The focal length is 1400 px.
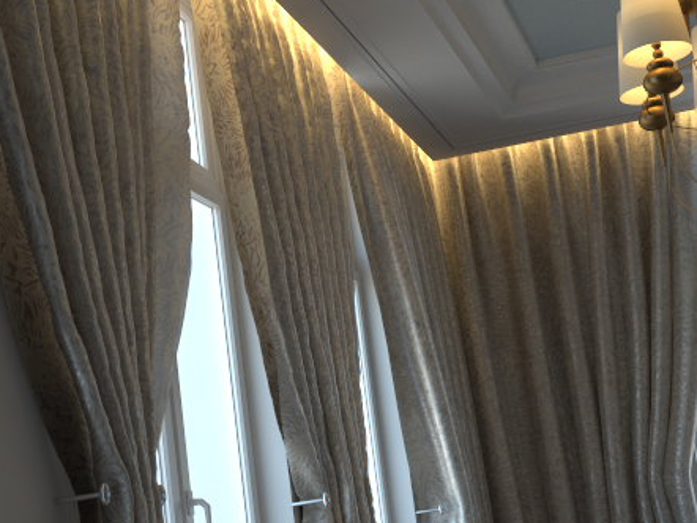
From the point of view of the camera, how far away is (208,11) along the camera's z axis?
6.71 meters

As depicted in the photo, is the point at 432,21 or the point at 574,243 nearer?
the point at 432,21

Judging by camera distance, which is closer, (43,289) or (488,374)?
(43,289)

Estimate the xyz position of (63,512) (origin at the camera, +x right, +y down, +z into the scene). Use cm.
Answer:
(-94, 84, 474)

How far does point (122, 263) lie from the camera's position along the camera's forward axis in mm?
5082

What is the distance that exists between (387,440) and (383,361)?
53 cm

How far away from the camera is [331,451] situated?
7.03 meters

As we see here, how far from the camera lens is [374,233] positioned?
29.6ft

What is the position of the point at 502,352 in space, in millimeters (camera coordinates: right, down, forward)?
(1165, 687, 10522)

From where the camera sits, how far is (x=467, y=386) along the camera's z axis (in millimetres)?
10086

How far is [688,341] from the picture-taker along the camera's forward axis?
385 inches

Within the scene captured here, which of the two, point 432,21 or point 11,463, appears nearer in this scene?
point 11,463

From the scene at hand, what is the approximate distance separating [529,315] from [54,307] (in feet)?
20.0

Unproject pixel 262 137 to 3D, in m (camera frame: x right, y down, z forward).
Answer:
(-0.42, -0.61, 7.05)

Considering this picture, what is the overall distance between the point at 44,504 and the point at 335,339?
287 centimetres

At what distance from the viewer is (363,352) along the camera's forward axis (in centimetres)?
933

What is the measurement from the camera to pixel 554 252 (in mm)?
10309

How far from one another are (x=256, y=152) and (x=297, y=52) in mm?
1303

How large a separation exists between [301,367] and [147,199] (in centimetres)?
162

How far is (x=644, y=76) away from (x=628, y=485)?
5.16 metres

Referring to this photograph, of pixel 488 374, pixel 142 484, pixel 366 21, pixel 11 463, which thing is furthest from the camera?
pixel 488 374

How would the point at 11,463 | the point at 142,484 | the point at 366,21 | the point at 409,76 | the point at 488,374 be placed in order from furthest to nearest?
the point at 488,374, the point at 409,76, the point at 366,21, the point at 142,484, the point at 11,463

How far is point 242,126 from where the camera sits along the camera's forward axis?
662 centimetres
